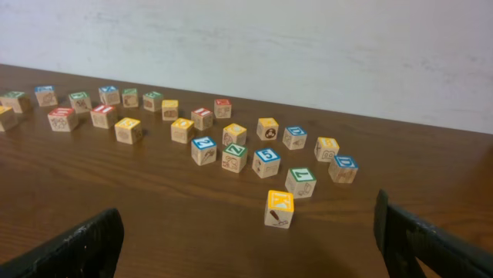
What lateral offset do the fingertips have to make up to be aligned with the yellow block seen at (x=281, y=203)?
right by 4.2 centimetres
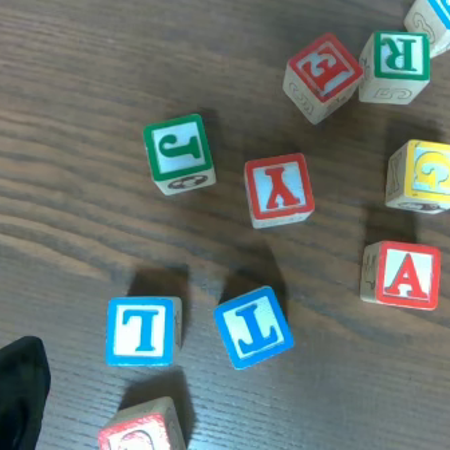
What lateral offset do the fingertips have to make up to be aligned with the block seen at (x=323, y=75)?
right by 3.6 centimetres
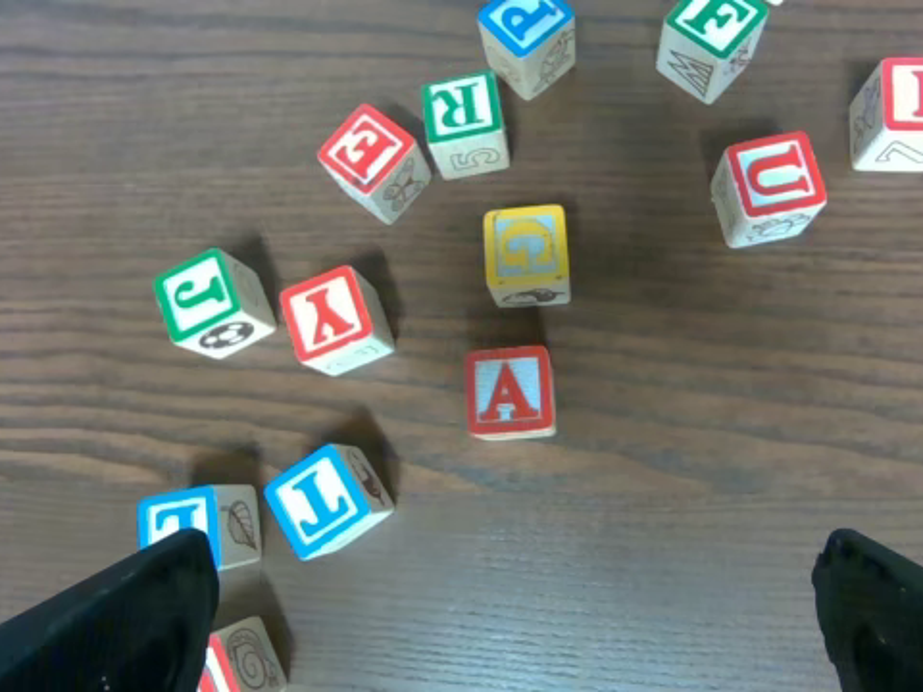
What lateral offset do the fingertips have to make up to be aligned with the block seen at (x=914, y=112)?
right by 14.6 centimetres
